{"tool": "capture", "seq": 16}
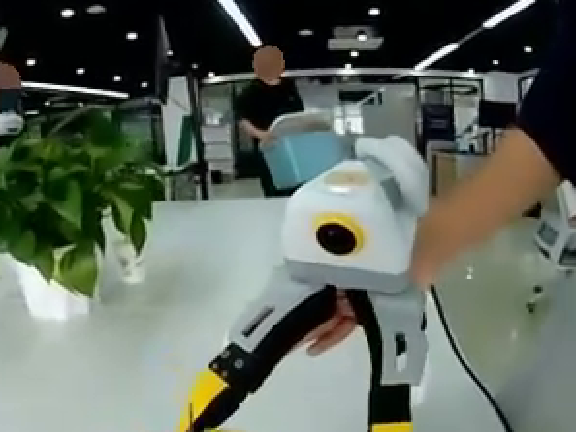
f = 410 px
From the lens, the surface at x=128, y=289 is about 0.724 metres away.
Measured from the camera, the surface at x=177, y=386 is 0.424 metres away.
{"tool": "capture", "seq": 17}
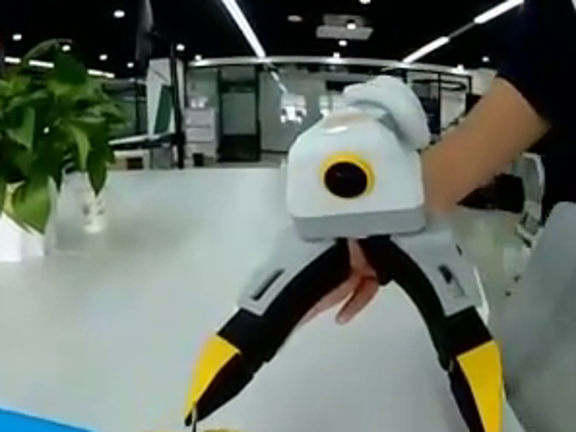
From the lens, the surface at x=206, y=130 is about 5.465 metres away.
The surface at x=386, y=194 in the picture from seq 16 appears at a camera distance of 0.215 metres.
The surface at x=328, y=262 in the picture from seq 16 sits 0.230 metres from the camera.
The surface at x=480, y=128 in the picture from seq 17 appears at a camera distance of 0.290 metres.
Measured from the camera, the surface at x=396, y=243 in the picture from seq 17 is 0.220 metres away.
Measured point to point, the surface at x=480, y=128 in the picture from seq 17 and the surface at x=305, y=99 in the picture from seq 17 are 5.557 metres apart.
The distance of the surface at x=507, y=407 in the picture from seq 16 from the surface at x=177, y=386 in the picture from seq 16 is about 0.376 metres.
